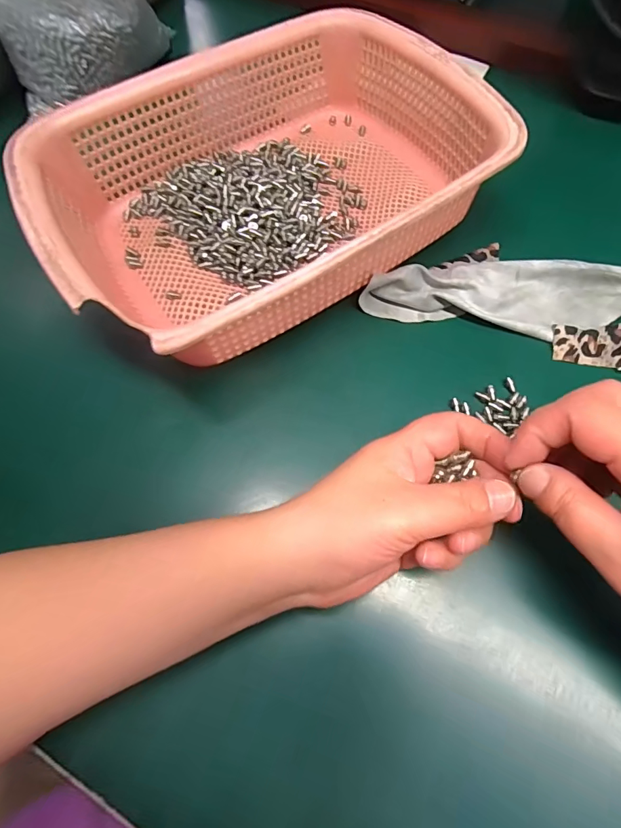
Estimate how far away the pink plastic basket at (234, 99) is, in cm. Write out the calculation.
Edge pixels: (60, 296), (486, 82)
Actual size ≈ 33.4 cm
Size in pixels = √((486 − 60)² + (296 − 82)²) = 477 px
Focal length ≈ 460 px
Depth = focal length × actual size ÷ size in pixels = 460 × 33.4 ÷ 477 = 32.2 cm
